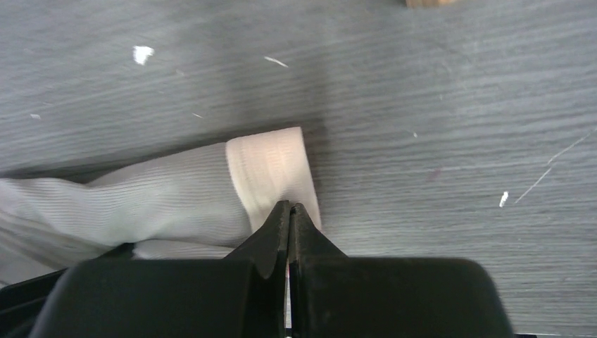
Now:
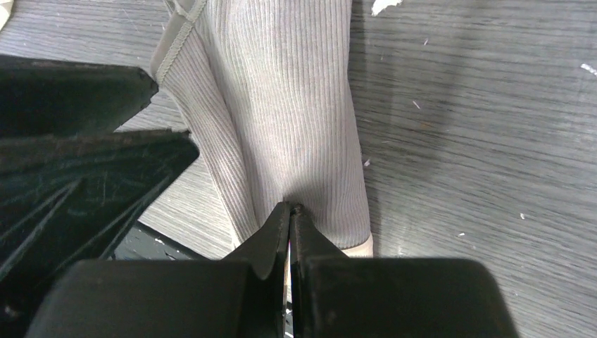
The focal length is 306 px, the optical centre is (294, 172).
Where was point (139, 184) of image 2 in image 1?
moved
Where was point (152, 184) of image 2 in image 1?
moved
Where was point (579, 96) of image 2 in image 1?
[277, 77]
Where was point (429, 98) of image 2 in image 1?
[202, 108]
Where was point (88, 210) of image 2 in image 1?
moved
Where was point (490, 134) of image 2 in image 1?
[249, 118]
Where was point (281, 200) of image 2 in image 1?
moved
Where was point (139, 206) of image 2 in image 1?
moved
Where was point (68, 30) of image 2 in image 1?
out of view
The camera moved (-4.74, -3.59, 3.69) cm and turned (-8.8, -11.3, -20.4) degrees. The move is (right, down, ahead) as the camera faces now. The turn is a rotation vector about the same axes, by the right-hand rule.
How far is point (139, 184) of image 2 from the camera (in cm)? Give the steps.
Same point in image 1: it moved, so can't triangulate
Estimated depth ≈ 10.1 cm
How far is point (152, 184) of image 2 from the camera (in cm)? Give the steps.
Same point in image 1: it moved, so can't triangulate
Estimated depth ≈ 10.4 cm
